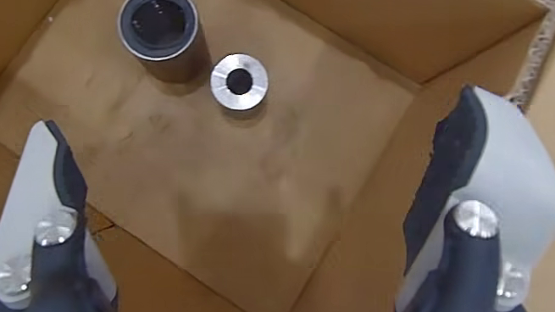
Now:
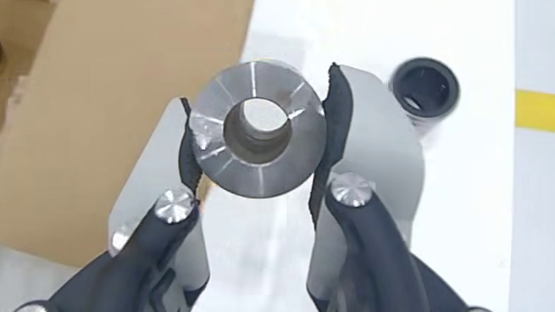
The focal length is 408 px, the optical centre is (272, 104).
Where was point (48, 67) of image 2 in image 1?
hidden
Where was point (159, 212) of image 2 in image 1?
moved
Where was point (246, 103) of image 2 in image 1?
out of view
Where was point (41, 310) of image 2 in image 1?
on the gripper
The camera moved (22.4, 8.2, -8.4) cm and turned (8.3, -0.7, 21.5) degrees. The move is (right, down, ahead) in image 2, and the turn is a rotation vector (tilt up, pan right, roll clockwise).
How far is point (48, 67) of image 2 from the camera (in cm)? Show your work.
Match in image 1: hidden, so can't triangulate
Depth ≈ 22.0 cm
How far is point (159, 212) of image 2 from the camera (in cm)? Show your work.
Match in image 1: it moved, so can't triangulate
Depth ≈ 9.0 cm
